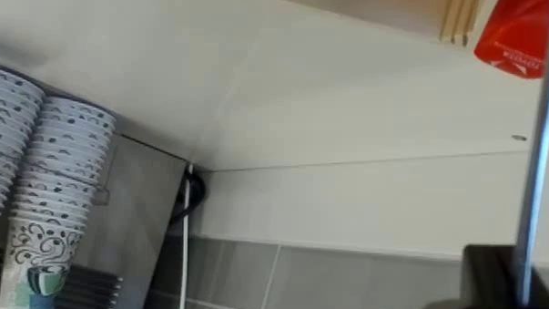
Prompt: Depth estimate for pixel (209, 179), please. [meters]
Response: 1.110

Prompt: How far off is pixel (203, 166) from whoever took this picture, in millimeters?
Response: 1096

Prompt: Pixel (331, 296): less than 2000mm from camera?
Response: yep

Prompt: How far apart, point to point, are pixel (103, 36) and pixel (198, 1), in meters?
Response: 0.170

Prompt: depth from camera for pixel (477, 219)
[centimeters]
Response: 62.6

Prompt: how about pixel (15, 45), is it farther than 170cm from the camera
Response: nope

